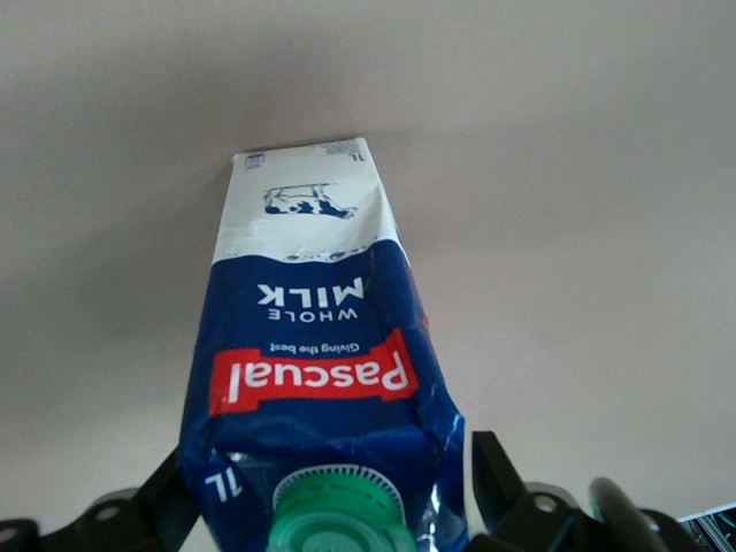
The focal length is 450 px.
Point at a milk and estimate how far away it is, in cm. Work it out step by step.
Location: (316, 346)
Endpoints: (196, 345), (431, 345)
Span in pixels = 431 - 196 = 235 px
Actual span ~ 6.8 cm
Distance from the camera = focal length * actual span / span in pixels = 450 * 6.8 / 235 = 13.0 cm
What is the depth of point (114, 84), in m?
0.220
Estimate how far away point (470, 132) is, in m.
0.263
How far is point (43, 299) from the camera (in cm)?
28.0
